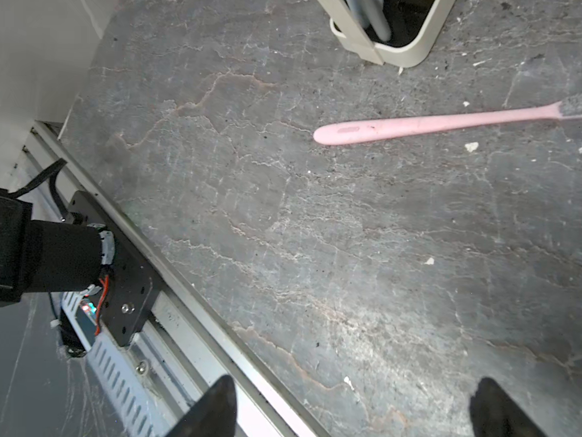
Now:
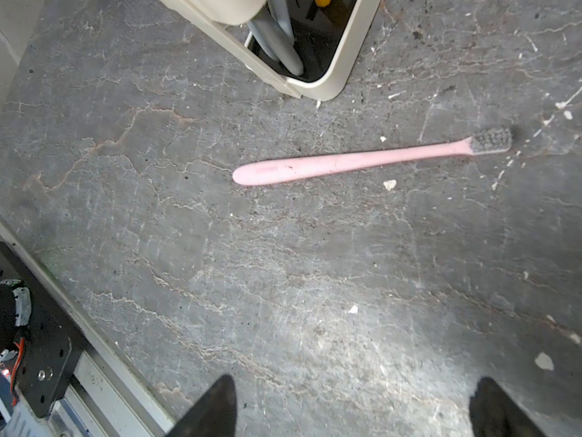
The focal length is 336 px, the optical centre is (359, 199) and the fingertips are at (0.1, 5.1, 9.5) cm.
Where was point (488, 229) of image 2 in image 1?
[573, 190]
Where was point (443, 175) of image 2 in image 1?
[527, 138]
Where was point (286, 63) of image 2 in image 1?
[377, 29]
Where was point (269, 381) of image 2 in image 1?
[342, 323]
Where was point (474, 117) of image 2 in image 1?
[563, 84]
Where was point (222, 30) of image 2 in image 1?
out of view
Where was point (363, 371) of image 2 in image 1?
[438, 318]
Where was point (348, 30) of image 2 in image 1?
out of view
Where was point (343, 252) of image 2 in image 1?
[421, 208]
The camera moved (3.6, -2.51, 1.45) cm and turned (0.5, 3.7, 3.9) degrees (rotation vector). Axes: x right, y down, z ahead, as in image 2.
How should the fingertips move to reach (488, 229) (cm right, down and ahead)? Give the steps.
In image 1: (573, 190)
Lens distortion: small
With the camera's turn undone = (573, 190) rotated by (-0.5, -3.7, -3.9) degrees = (543, 180)
Parallax in x = 543 - 488 = 55 px
Pixels from centre = 543 - 359 = 184 px
Depth = (focal length × move right - pixels from centre × move ahead) / parallax = (336 × 3.6 - 184 × 1.45) / 55 = (1209.6 - 266.8) / 55 = 942.8 / 55 = 17.1 cm
Right of the camera = (x - centre x) × depth / focal length = (488 - 359) × 17.1 / 336 = 6.6 cm
Down from the camera = (y - centre y) × depth / focal length = (229 - 199) × 17.1 / 336 = 1.5 cm
Offset = (right, down, depth) - fingertips = (6.6, 1.5, 17.1) - (0.1, 5.1, 9.5) = (6.5, -3.6, 7.6) cm
If I closed now, would that point be between the fingertips? no
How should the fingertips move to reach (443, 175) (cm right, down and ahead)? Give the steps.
In image 1: (527, 138)
Lens distortion: small
With the camera's turn undone = (527, 138) rotated by (-0.5, -3.7, -3.9) degrees = (496, 133)
Parallax in x = 496 - 443 = 53 px
Pixels from centre = 496 - 359 = 137 px
Depth = (focal length × move right - pixels from centre × move ahead) / parallax = (336 × 3.6 - 137 × 1.45) / 53 = (1209.6 - 198.65) / 53 = 1010.95 / 53 = 19.1 cm
Right of the camera = (x - centre x) × depth / focal length = (443 - 359) × 19.1 / 336 = 4.8 cm
Down from the camera = (y - centre y) × depth / focal length = (175 - 199) × 19.1 / 336 = -1.4 cm
Offset = (right, down, depth) - fingertips = (4.8, -1.4, 19.1) - (0.1, 5.1, 9.5) = (4.7, -6.5, 9.6) cm
If I closed now, would that point be between the fingertips? no
